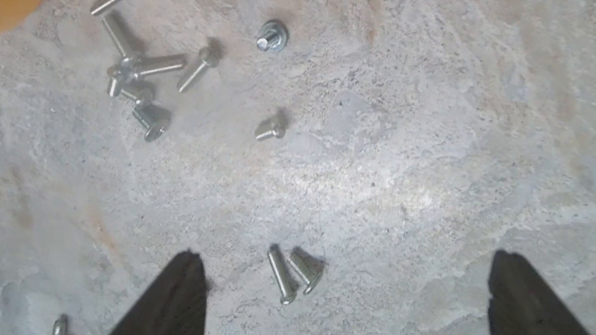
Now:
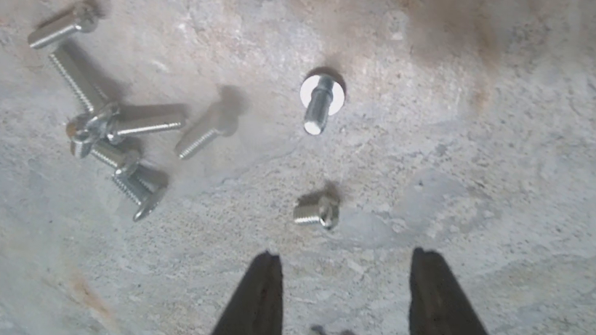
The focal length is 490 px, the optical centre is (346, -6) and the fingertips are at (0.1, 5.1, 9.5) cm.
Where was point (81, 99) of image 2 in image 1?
[119, 50]
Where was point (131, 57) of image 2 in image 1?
[154, 21]
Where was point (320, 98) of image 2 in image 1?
[272, 42]
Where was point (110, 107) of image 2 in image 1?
[137, 54]
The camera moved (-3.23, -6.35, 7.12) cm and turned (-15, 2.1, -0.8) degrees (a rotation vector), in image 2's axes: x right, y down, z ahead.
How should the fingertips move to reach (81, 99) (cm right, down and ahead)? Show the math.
In image 1: (119, 50)
Lens distortion: small
With the camera's turn undone = (119, 50) rotated by (15, -2.1, 0.8) degrees = (96, -83)
Disparity in y = -83 - 99 = -182 px
Pixels from centre = -83 - (-6) = -77 px
Depth = (focal length * move down - pixels from centre * move ahead) / disparity = (490 * (-6.35) - (-77) * 7.12) / (-182) = (-3111.5 - (-548.24)) / (-182) = -2563.26 / (-182) = 14.1 cm
Right of the camera: about -7.6 cm
Down from the camera: about 2.8 cm
From the fingertips = (right, down, depth) - fingertips = (-7.6, 2.8, 14.1) - (0.1, 5.1, 9.5) = (-7.7, -2.3, 4.6) cm
Between the fingers? no
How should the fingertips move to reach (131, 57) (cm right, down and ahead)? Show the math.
In image 1: (154, 21)
Lens distortion: small
With the camera's turn undone = (154, 21) rotated by (15, -2.1, 0.8) degrees = (129, -112)
Disparity in y = -112 - 57 = -169 px
Pixels from centre = -112 - (-6) = -106 px
Depth = (focal length * move down - pixels from centre * move ahead) / disparity = (490 * (-6.35) - (-106) * 7.12) / (-169) = (-3111.5 - (-754.72)) / (-169) = -2356.78 / (-169) = 13.9 cm
Right of the camera = (x - centre x) * depth / focal length = (131 - 346) * 13.9 / 490 = -6.1 cm
Down from the camera = (y - centre y) * depth / focal length = (57 - (-6)) * 13.9 / 490 = 1.8 cm
From the fingertips = (right, down, depth) - fingertips = (-6.1, 1.8, 13.9) - (0.1, 5.1, 9.5) = (-6.2, -3.3, 4.4) cm
Between the fingers? no
